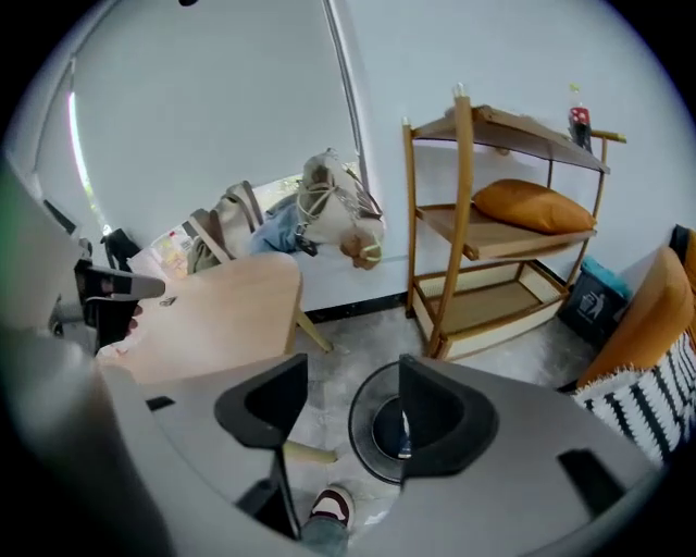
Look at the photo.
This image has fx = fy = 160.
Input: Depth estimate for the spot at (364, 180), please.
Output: 59.3 centimeters
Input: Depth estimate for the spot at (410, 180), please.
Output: 39.0 centimeters
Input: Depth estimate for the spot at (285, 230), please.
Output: 47.8 centimeters
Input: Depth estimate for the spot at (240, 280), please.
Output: 32.7 centimeters
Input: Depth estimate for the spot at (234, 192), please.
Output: 48.6 centimeters
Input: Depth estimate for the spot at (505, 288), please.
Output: 63.8 centimeters
